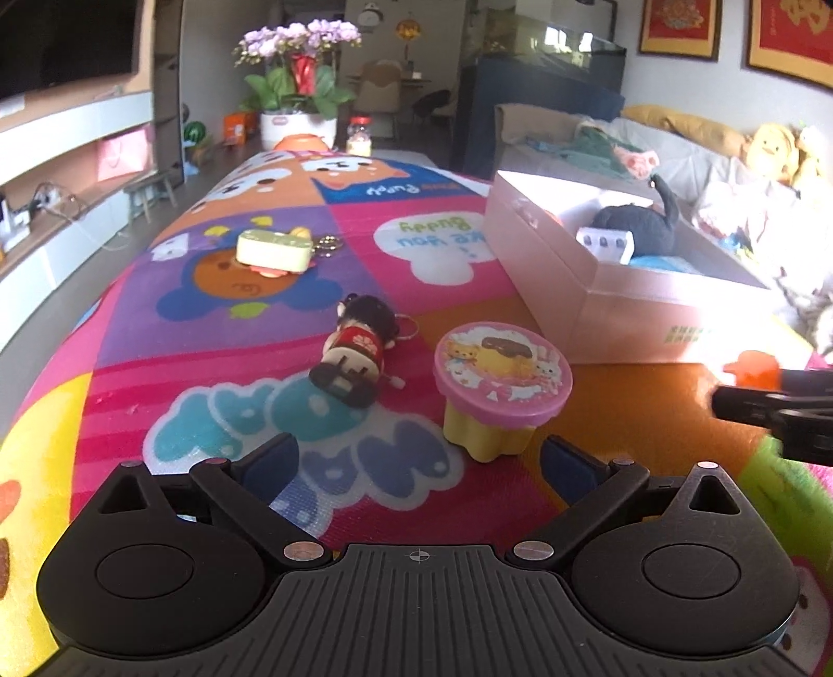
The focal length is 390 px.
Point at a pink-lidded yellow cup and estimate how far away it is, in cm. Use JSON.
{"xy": [499, 388], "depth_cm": 13.7}
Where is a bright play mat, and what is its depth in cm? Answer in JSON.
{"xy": [364, 250], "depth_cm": 31.4}
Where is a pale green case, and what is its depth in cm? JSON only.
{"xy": [274, 250], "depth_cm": 25.1}
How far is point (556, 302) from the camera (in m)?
0.219
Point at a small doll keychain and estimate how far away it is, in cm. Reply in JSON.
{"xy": [357, 354], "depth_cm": 17.1}
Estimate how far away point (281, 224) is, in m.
0.324
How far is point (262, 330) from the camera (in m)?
0.215
